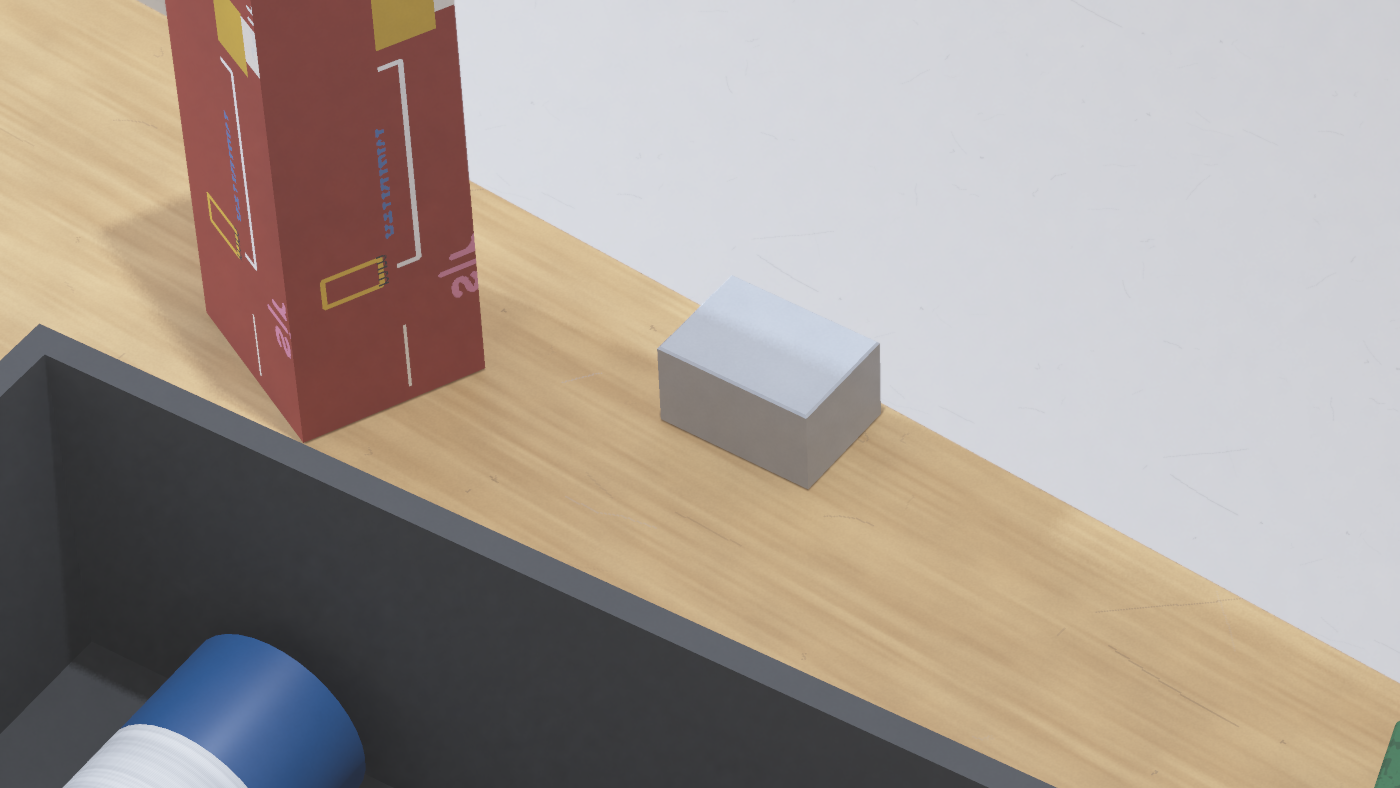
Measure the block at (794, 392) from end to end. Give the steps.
Physical size ≈ 6.6 cm
Opposite edges: (672, 334), (867, 427)
Apparent size = sqrt((867 - 672)^2 + (427 - 334)^2) = 216 px
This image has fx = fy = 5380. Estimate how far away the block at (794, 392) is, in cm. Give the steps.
Distance from the camera = focal length * physical size / apparent size = 5380 * 6.6 / 216 = 164.4 cm
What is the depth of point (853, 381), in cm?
161.5
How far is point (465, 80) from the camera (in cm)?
312.9
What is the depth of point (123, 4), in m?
1.793
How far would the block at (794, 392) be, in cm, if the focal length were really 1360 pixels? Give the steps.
Distance from the camera = focal length * physical size / apparent size = 1360 * 6.6 / 216 = 41.6 cm
